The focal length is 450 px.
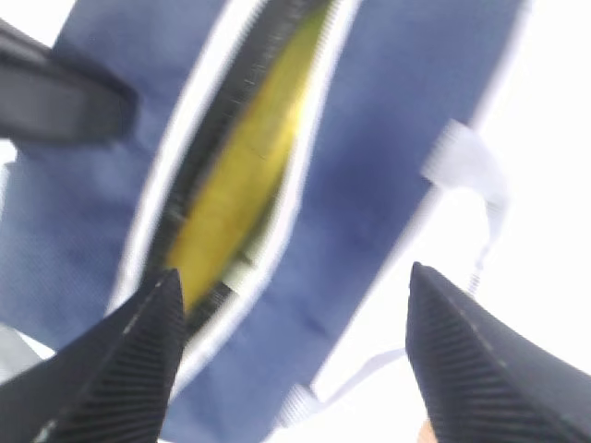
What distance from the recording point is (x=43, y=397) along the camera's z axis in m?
0.066

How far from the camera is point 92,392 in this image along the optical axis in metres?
0.069

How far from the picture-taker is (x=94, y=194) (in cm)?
18.9

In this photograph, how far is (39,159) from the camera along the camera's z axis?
18.6 cm

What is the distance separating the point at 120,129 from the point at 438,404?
0.487 feet

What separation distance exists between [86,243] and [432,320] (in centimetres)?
15.1

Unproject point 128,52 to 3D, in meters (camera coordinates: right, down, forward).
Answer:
(-0.066, -0.059, 0.177)

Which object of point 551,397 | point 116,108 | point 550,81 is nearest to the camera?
point 551,397

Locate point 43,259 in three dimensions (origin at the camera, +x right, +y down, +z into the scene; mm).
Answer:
(-108, 24, 195)

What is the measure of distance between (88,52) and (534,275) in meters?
0.279

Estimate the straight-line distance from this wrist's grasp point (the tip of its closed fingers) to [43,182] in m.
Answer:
0.128

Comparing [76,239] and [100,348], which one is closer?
[100,348]

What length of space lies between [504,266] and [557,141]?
86mm

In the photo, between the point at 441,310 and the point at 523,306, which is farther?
the point at 523,306

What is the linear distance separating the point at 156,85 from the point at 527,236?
0.242 m

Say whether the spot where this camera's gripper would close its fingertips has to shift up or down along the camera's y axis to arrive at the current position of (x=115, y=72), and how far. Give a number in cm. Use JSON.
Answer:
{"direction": "up", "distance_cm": 7.7}

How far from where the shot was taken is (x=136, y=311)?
0.094 m

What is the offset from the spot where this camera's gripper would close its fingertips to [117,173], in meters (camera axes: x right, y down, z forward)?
(-0.073, -0.038, 0.066)

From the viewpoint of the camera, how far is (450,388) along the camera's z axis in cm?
9.3

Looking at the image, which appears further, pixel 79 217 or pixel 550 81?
pixel 550 81

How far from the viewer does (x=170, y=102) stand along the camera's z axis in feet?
0.585

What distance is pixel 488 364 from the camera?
0.252 ft

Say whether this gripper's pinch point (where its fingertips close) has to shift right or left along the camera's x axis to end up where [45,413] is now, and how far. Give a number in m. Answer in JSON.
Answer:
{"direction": "left", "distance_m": 0.033}

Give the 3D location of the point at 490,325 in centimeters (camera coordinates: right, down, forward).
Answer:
(3.7, 2.3, 8.9)

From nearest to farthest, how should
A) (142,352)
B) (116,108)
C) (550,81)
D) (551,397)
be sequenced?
1. (551,397)
2. (142,352)
3. (116,108)
4. (550,81)

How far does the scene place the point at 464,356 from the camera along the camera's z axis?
3.37 inches
